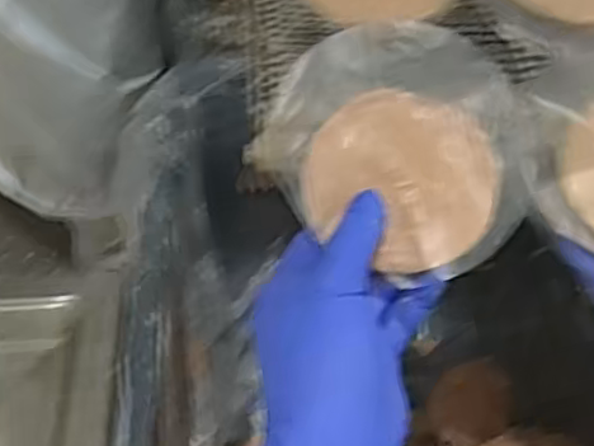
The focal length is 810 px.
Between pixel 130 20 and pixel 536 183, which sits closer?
pixel 536 183

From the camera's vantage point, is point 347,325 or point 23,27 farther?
point 23,27

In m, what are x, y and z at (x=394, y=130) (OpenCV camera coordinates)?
(0.046, -0.044, 0.383)

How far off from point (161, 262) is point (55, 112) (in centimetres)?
51.0

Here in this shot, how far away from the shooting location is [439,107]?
383mm

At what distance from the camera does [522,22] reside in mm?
428

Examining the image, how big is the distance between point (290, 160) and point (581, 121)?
14.1cm

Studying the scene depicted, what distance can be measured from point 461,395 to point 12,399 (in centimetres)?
39.6

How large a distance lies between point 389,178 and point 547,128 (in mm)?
79

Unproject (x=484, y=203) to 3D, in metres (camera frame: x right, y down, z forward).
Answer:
(0.087, -0.009, 0.378)

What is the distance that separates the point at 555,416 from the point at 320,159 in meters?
0.440

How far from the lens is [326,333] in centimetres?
32.8

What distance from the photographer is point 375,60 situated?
377 millimetres

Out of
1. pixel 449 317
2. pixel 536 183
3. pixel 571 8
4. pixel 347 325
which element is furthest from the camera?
pixel 449 317

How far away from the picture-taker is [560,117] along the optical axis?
38.2 cm

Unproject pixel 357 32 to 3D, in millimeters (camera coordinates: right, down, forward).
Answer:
(29, -90, 378)

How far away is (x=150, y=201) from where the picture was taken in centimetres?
58.0

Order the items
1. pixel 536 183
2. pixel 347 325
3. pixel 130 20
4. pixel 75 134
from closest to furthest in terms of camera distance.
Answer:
1. pixel 347 325
2. pixel 536 183
3. pixel 130 20
4. pixel 75 134

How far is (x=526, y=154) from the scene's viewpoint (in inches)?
14.91

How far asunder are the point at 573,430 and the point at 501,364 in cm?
8.0

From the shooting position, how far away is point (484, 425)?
28.57 inches

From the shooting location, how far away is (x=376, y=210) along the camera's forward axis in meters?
0.368

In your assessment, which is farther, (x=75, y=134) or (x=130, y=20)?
(x=75, y=134)
